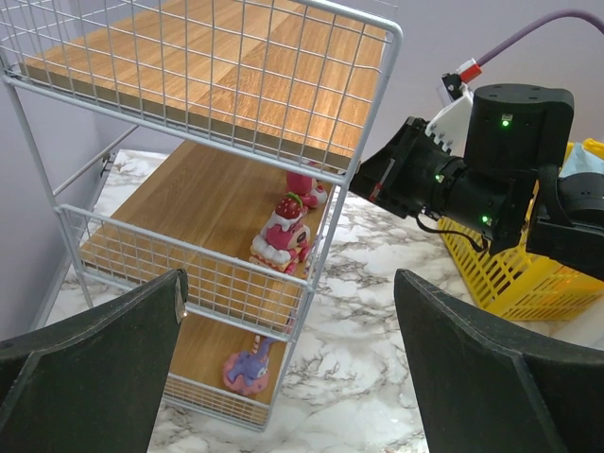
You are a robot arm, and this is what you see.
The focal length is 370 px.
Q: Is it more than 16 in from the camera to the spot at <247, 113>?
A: No.
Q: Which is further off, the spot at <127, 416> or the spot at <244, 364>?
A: spot at <244, 364>
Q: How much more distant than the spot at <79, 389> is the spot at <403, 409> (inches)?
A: 17.7
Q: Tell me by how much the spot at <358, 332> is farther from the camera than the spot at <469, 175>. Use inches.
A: 11.0
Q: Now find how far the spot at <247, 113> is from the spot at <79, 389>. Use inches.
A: 6.3
